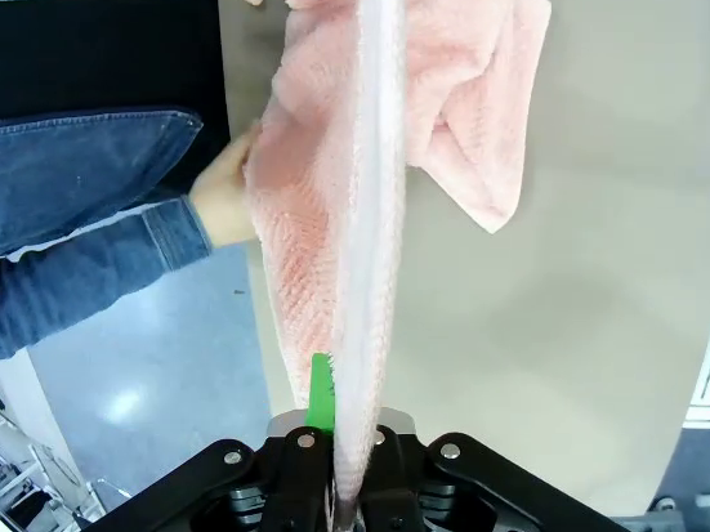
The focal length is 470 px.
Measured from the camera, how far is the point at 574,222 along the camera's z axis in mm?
457

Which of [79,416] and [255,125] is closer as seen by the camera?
[255,125]

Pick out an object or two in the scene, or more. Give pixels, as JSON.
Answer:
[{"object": "towel", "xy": [358, 197]}]

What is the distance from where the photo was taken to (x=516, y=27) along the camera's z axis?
374 mm

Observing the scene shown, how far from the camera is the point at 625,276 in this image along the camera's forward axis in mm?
455

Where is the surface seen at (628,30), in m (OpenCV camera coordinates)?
(0.273, -0.232, 0.368)

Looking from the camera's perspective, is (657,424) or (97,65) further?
(657,424)

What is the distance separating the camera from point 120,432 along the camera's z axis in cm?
252.0

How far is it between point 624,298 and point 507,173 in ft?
0.643

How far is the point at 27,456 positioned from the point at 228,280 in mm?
3672

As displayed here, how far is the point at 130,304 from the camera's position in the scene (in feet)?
6.719

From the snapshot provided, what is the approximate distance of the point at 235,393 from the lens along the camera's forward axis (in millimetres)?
1983

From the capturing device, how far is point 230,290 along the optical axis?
5.842ft

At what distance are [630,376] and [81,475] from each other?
12.916 ft

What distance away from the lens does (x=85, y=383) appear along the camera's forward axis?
2491mm

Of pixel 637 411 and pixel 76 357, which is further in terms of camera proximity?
pixel 76 357

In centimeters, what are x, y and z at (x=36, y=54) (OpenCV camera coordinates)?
(-27.3, -18.1, 30.7)

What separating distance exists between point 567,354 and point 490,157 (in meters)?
0.250
